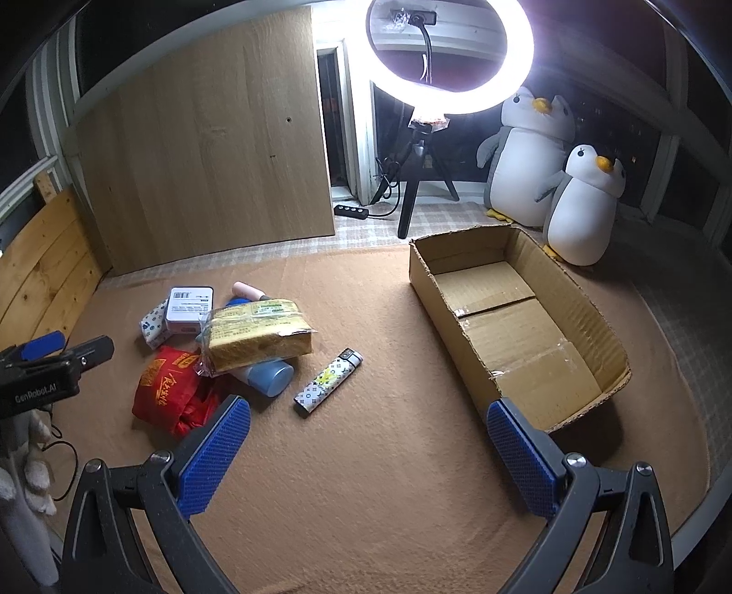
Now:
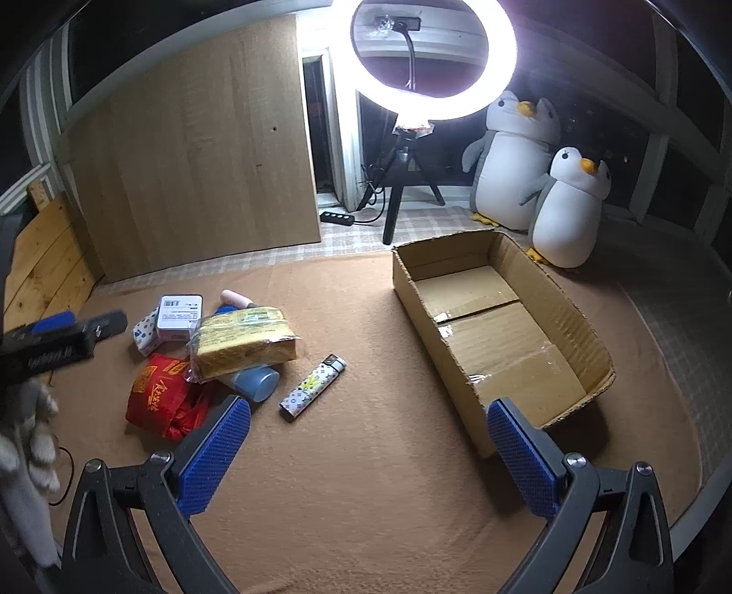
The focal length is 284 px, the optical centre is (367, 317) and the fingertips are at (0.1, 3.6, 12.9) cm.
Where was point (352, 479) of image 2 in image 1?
[369, 476]
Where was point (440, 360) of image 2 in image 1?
[460, 355]
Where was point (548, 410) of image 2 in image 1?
[565, 407]
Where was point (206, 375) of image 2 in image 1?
[218, 368]
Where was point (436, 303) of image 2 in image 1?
[453, 297]
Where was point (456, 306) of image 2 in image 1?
[473, 301]
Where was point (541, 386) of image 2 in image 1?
[558, 383]
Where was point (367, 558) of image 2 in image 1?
[383, 558]
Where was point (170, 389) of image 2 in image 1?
[179, 382]
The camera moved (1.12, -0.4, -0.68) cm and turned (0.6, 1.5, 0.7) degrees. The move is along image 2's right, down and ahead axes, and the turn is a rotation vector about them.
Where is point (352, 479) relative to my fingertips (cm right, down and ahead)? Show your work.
Same point in image 1: (369, 476)
Lens distortion: too large to triangulate
Depth ≈ 22.9 cm
Right of the camera ≈ -1.3 cm
Down from the camera ≈ 14.8 cm
From the fingertips = (right, down, depth) − fingertips = (-1.3, 14.8, 22.9) − (0.1, 3.6, 12.9) = (-1.4, 11.2, 10.0) cm
Between the fingers? no
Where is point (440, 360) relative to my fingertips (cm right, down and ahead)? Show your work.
Same point in image 1: (460, 355)
Lens distortion: too large to triangulate
Depth ≈ 27.4 cm
Right of the camera ≈ 7.3 cm
Down from the camera ≈ 4.3 cm
From the fingertips = (right, down, depth) − fingertips = (7.3, 4.3, 27.4) − (0.1, 3.6, 12.9) = (7.2, 0.7, 14.5) cm
Between the fingers? no
